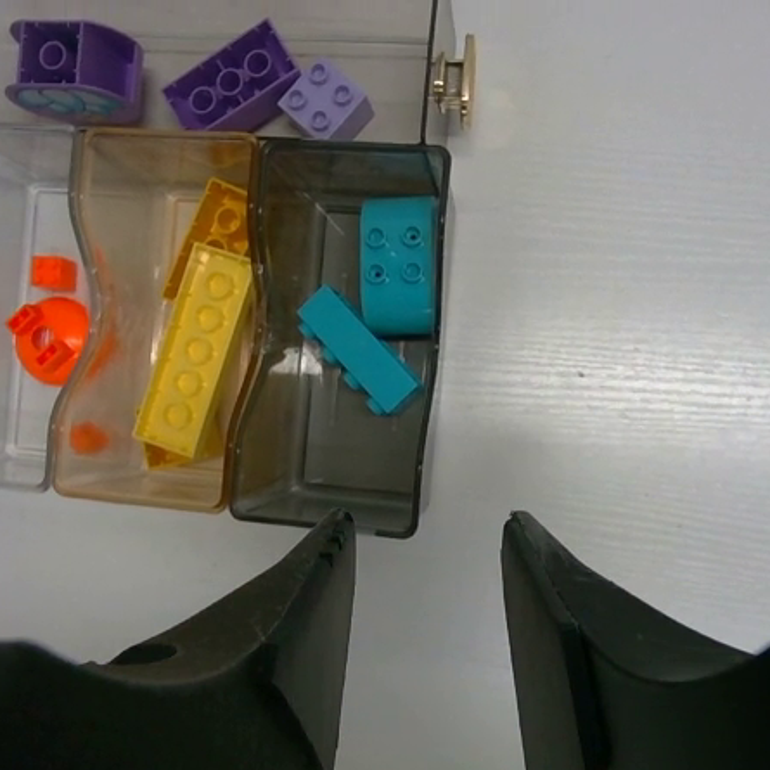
How long is the yellow brick at (x=175, y=419) please in mm? No need to be exact. Digits only.
95
What's the z-distance of the yellow brick at (x=175, y=419) from the camera in mm? No need to be exact. Digits only.
315
